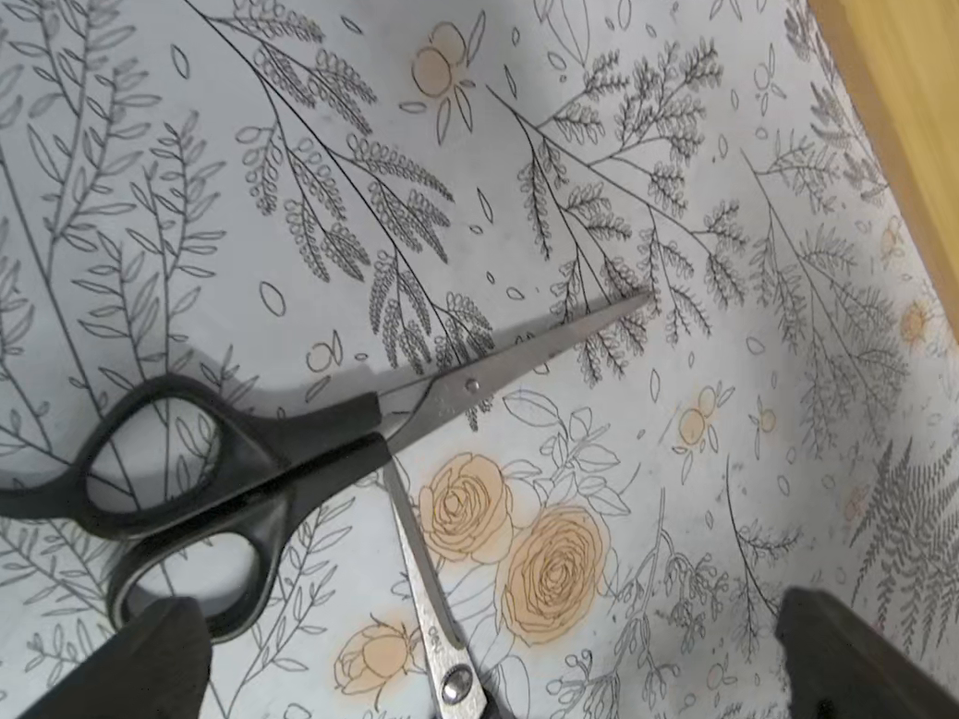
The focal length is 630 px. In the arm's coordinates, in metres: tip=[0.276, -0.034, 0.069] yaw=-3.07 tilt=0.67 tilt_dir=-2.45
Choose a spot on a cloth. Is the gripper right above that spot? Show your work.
Cloth: at (250, 49)
Going straight down, the gripper lands at: (349, 486)
Offset right in the picture ~ -0.016 m
Offset up in the picture ~ 0.088 m
Picture right, in the arm's axes = (cos(yaw), sin(yaw)) = (cos(-3.07), sin(-3.07)) = (-0.997, -0.072)
Picture up, in the arm's axes = (-sin(yaw), cos(yaw)) = (0.072, -0.997)
Move = offset right * picture right + offset up * picture up = -0.016 * (-0.997, -0.072) + 0.088 * (0.072, -0.997) = (0.022, -0.087) m
Target = tip + move = (0.276, -0.034) + (0.022, -0.087) = (0.298, -0.121) m
Distance to move = sqrt(0.022**2 + (-0.087)**2) = 0.090 m
Lined up (within 0.02 m)? 0.090 >= 0.02, so no
